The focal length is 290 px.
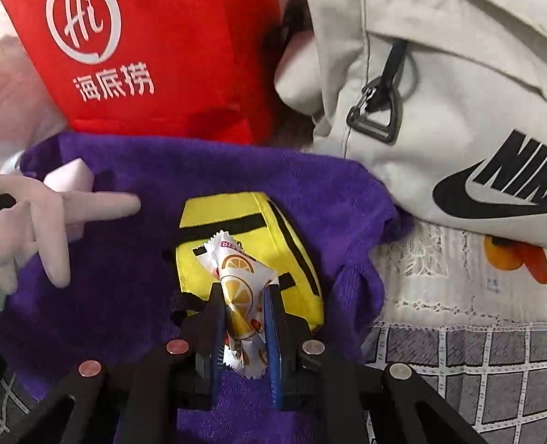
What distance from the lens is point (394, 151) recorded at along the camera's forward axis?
159mm

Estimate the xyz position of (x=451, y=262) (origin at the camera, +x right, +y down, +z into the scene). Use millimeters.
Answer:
(128, 29, 174)

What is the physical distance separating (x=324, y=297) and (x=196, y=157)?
137 millimetres

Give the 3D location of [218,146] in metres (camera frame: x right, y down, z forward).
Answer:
(-0.040, -0.056, 0.201)

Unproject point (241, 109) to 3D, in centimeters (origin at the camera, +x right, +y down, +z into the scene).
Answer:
(-2.1, -8.0, 19.1)

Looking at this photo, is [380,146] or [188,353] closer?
[188,353]

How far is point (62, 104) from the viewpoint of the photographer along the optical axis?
222mm

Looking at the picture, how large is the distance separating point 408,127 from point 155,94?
17.7 centimetres

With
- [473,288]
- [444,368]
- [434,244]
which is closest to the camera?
[444,368]

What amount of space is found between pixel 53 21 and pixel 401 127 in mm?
271

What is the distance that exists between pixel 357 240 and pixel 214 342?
0.322 feet

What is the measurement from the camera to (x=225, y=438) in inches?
4.67

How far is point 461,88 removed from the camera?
0.383 ft

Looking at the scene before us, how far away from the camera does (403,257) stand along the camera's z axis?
181 mm

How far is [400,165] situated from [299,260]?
0.09m

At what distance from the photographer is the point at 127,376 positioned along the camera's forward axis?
6.3cm

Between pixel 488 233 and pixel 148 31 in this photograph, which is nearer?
pixel 148 31

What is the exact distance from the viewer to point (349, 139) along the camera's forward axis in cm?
17.3

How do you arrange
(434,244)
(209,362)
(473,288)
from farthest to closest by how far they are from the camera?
1. (434,244)
2. (473,288)
3. (209,362)

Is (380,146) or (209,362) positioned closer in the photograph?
(209,362)

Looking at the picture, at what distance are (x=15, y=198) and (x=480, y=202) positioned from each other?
12.19 inches

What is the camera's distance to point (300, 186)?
187 millimetres

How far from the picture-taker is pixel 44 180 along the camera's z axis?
219mm
